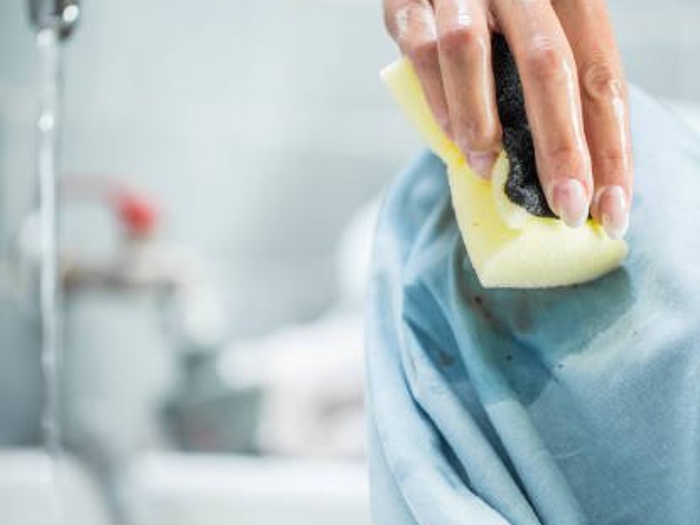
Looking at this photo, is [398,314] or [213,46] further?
[213,46]

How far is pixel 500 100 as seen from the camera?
0.38m

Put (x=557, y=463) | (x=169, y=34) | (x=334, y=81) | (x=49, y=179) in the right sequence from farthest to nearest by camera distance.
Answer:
1. (x=334, y=81)
2. (x=169, y=34)
3. (x=49, y=179)
4. (x=557, y=463)

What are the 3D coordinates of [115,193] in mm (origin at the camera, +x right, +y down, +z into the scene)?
(-247, -73, 1020)

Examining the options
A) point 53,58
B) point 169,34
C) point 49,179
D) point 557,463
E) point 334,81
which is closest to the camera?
point 557,463

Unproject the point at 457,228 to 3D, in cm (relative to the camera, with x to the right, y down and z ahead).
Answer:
(5, -2, 45)

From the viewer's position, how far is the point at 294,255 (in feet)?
4.37

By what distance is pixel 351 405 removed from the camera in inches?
39.0

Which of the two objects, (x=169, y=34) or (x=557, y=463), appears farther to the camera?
(x=169, y=34)

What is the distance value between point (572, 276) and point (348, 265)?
768 millimetres

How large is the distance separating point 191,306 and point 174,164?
8.9 inches

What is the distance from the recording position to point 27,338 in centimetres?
100

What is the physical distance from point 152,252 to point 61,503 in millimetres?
257

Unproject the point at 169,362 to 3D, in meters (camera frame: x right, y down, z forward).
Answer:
(-0.18, 0.10, 0.96)

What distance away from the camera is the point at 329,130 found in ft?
4.44

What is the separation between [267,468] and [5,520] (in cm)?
23

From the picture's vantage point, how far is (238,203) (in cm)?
124

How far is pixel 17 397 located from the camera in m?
0.99

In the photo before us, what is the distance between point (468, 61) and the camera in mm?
366

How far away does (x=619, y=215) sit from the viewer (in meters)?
0.37

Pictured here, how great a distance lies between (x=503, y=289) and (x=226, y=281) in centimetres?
84

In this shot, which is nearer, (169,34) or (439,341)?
(439,341)

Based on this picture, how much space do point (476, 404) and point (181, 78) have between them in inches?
33.3
